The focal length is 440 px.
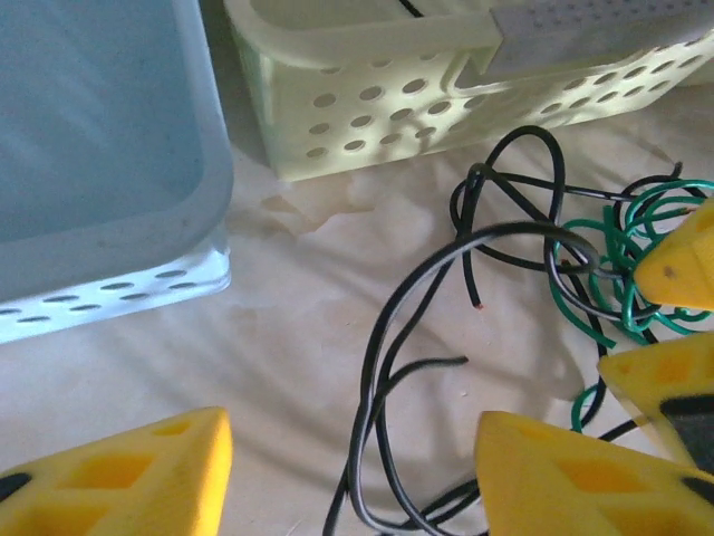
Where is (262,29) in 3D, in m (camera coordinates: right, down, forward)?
(-0.020, -0.055, 0.100)

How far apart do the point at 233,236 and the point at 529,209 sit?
0.394 feet

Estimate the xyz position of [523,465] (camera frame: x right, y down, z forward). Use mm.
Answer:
(28, 31, 71)

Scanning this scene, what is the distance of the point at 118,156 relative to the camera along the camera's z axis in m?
0.172

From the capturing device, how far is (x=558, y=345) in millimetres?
177

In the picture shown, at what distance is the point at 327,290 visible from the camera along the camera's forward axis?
6.72 inches

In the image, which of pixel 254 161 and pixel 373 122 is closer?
pixel 373 122

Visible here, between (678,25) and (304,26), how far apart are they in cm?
14.6

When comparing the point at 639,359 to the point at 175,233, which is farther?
the point at 639,359

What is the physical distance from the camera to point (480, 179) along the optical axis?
0.584 feet

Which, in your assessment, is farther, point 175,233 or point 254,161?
point 254,161

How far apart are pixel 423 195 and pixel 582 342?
9.0cm

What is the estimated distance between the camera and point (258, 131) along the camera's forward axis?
0.613 feet

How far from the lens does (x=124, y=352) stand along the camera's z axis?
154 millimetres

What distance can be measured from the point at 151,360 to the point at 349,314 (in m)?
0.073

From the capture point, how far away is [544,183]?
196 mm

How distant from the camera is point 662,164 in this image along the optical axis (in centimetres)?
21.4

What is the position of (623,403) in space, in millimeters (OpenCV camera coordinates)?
(74, 35, 117)

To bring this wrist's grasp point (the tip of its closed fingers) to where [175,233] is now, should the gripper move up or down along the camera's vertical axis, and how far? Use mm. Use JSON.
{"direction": "up", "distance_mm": 41}

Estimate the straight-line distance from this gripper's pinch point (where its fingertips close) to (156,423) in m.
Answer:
0.039

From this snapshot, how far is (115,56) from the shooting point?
0.185 metres

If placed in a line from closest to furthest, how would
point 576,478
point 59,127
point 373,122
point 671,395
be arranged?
point 576,478 < point 671,395 < point 373,122 < point 59,127

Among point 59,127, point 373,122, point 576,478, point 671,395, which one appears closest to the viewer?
point 576,478

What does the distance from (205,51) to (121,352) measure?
0.352 ft

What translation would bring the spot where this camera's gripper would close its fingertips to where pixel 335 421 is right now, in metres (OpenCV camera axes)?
(-0.006, 0.019, 0.063)

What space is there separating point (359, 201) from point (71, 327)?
0.385 ft

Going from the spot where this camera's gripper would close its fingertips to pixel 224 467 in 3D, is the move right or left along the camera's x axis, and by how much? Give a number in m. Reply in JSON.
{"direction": "left", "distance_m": 0.027}
